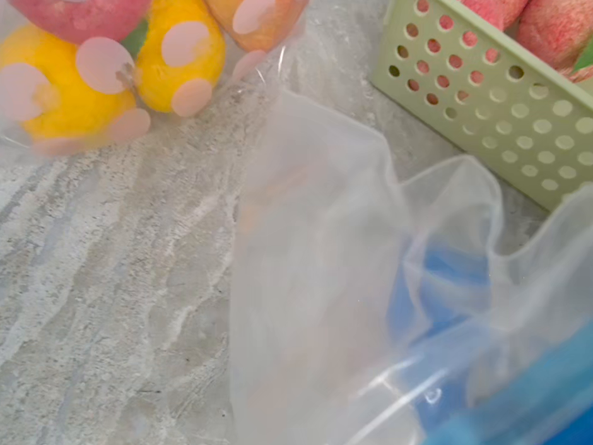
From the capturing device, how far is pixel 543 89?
0.232 metres

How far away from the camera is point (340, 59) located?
0.311 m

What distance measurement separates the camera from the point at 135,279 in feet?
0.767

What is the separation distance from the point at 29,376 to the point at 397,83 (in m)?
0.269

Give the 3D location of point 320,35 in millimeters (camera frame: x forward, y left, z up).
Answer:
(316, -17, 119)

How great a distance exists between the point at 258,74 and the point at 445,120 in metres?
0.126

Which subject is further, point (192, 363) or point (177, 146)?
point (177, 146)

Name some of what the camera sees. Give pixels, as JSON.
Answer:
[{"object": "zip-top bag", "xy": [356, 295]}, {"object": "broad blue zipper band", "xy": [554, 403]}]

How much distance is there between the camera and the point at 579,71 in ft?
0.971

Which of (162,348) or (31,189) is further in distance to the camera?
(31,189)

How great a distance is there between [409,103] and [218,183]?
0.138 meters

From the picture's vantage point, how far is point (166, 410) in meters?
0.210

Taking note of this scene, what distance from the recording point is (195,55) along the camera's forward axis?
0.727 feet

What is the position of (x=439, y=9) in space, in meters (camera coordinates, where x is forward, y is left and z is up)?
(0.238, -0.075, 0.102)

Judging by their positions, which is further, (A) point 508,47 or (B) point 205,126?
(B) point 205,126

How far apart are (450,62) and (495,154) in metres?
0.066

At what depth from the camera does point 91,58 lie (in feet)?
0.645

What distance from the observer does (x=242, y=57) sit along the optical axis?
25.0 centimetres
